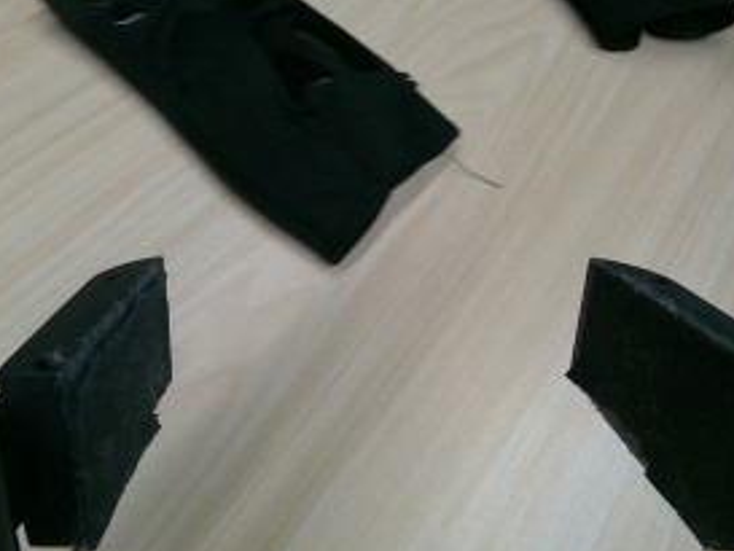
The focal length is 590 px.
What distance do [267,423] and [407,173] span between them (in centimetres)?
11.5

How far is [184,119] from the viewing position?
23.4cm

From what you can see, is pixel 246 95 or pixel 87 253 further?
pixel 246 95

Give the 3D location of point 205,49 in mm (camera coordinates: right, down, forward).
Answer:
(-69, -97, 243)

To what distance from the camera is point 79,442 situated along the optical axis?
0.212 ft

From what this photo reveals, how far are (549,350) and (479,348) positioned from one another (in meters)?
0.029

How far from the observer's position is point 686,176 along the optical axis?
0.293 metres

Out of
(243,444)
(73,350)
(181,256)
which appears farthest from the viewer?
(181,256)

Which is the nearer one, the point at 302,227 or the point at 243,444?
the point at 243,444

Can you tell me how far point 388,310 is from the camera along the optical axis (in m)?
0.226

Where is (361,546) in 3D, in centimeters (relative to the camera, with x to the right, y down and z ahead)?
(-0.2, 8.7, 18.9)

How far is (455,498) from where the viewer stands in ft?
0.664

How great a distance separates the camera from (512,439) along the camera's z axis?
8.49 inches

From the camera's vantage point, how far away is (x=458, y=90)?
28.7cm

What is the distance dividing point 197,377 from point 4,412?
139 mm

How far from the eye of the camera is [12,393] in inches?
2.43

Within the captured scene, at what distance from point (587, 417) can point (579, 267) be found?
6.4 centimetres

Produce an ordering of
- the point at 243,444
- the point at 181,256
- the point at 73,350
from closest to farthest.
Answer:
the point at 73,350 → the point at 243,444 → the point at 181,256

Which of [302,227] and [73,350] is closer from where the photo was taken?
[73,350]

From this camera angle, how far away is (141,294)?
0.273 ft

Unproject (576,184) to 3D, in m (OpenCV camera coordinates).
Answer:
(0.096, -0.042, 0.276)

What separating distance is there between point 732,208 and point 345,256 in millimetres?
193

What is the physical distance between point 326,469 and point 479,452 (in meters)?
0.055
